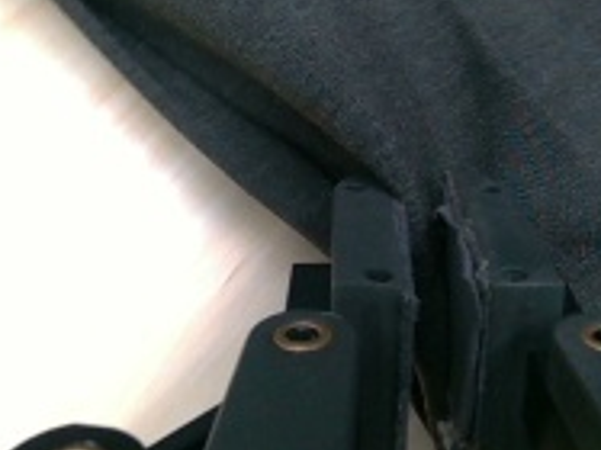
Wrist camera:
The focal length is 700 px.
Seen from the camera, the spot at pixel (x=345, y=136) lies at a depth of 113 millimeters.
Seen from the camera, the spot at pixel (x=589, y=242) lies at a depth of 117 millimeters.
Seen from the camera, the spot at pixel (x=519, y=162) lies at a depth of 127 millimeters.
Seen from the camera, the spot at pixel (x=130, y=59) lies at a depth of 143 millimeters.
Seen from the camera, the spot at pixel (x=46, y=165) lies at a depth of 155 millimeters.
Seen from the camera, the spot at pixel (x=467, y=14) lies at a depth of 145 millimeters.
